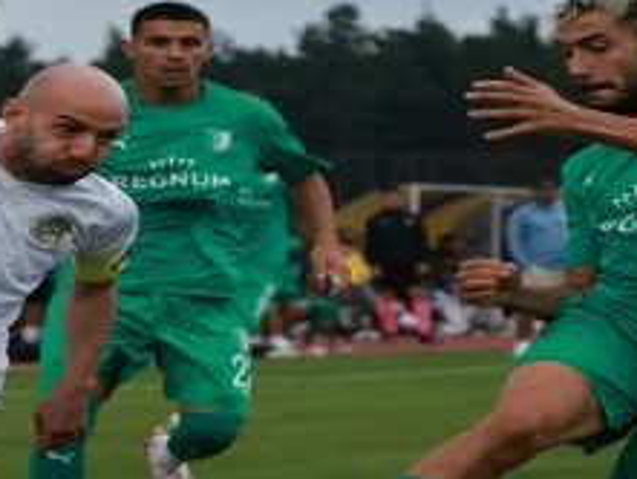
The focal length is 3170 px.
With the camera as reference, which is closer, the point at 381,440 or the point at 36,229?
the point at 36,229

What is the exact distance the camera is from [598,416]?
25.8ft

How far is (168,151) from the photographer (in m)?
12.3

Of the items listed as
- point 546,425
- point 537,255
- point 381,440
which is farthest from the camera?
point 537,255

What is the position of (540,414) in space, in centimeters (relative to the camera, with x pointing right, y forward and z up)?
(53, 766, -42)

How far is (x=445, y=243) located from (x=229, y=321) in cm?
2953

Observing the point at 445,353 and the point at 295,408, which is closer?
the point at 295,408

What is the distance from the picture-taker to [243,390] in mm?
12520

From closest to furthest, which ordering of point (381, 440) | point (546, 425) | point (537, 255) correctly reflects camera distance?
point (546, 425) < point (381, 440) < point (537, 255)

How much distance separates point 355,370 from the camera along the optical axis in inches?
1188

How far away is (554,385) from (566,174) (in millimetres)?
850

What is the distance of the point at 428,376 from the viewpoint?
95.5ft

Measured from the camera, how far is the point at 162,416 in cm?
2267

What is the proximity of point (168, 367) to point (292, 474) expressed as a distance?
490 cm

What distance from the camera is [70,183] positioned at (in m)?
8.04

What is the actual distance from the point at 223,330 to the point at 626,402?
15.4 feet

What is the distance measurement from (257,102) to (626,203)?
4492 mm

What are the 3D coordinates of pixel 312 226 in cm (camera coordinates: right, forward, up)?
(-2, 1271, 5)

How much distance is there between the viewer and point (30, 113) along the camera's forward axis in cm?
784

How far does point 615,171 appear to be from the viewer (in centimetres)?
819

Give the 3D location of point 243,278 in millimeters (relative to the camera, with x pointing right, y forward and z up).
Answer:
(-300, 12680, -156)

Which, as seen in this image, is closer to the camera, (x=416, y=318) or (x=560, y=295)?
(x=560, y=295)

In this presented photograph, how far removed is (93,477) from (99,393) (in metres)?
4.86
